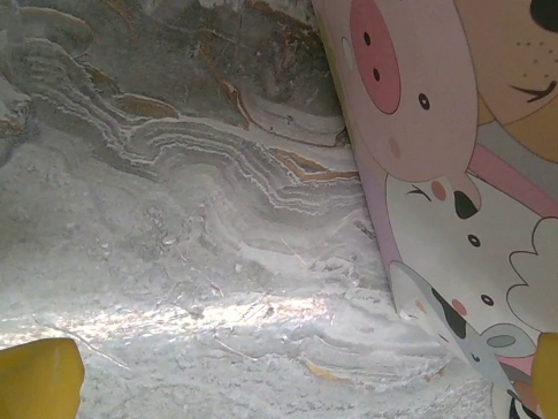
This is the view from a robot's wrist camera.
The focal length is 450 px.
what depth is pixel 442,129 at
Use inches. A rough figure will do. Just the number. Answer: 4
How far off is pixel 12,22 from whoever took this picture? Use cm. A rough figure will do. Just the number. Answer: 11
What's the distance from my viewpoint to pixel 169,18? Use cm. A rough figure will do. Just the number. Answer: 12
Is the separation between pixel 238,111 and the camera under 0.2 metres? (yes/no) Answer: Yes
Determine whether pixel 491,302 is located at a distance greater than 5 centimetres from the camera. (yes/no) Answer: Yes
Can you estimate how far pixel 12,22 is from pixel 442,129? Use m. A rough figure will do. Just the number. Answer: 0.10
